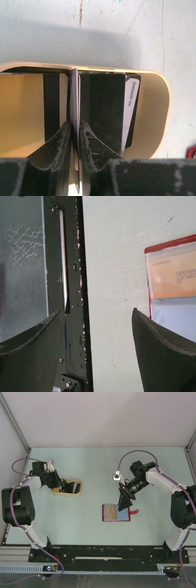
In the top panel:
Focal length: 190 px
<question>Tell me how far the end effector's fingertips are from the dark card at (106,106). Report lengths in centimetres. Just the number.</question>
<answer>4.0</answer>
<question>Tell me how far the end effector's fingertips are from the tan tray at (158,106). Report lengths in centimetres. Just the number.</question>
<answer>10.8</answer>
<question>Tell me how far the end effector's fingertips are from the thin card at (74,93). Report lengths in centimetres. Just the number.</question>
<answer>2.6</answer>
